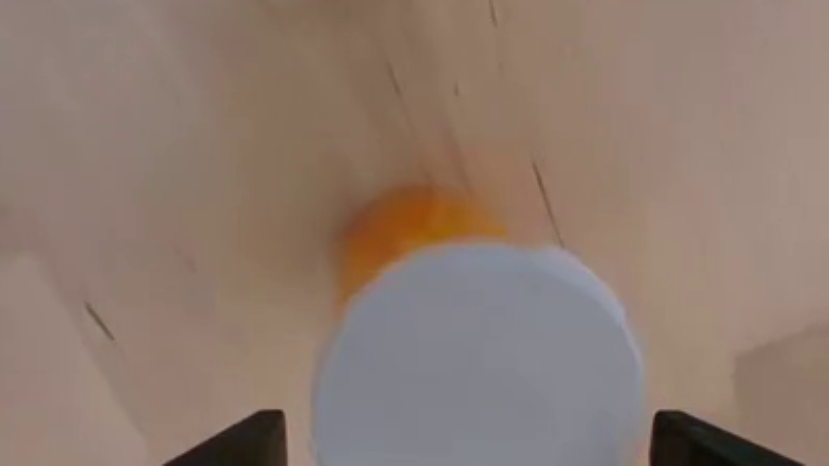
How far is the white cap seen at x=481, y=416 from me, looking through this camera? Tell me briefly. -> I'd say 91 millimeters.
vertical distance from gripper axis to the white cap seen at x=481, y=416 (tool frame)? Tell me briefly. -> The white cap seen at x=481, y=416 is 12 millimeters up.
